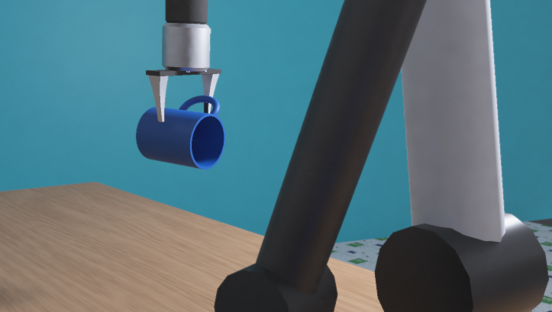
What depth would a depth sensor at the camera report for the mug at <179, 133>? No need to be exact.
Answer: 32 inches
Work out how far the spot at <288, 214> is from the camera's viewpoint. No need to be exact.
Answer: 15 inches
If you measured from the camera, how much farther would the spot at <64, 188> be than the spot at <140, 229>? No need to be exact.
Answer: 16 inches
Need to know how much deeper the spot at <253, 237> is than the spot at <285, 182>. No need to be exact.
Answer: 29 inches
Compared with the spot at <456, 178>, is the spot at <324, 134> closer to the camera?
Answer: yes
